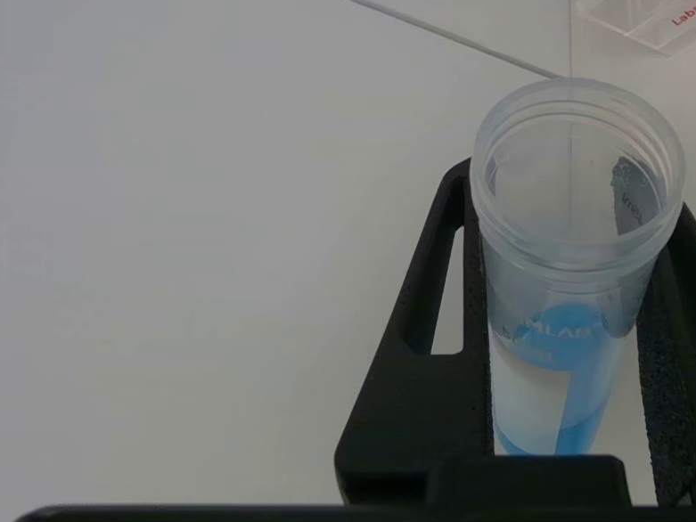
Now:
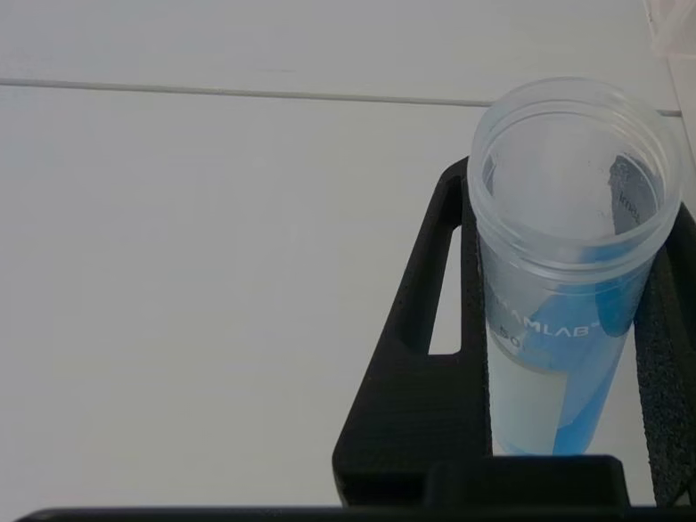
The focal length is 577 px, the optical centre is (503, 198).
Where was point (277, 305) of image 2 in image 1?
[76, 171]
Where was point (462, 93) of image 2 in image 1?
out of view
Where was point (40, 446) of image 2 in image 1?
out of view
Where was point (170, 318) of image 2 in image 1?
out of view
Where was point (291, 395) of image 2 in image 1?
[75, 283]
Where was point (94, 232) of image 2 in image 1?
out of view
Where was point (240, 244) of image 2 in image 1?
[36, 83]
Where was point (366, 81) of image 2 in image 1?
out of view
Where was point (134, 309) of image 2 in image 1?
out of view
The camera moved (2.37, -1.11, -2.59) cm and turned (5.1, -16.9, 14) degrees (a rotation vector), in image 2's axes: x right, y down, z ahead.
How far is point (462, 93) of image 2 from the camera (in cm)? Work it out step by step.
Match in image 1: out of view, so can't triangulate
Estimated depth ≈ 42.6 cm
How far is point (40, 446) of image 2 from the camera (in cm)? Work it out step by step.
Match in image 1: out of view, so can't triangulate
Estimated depth ≈ 28.8 cm
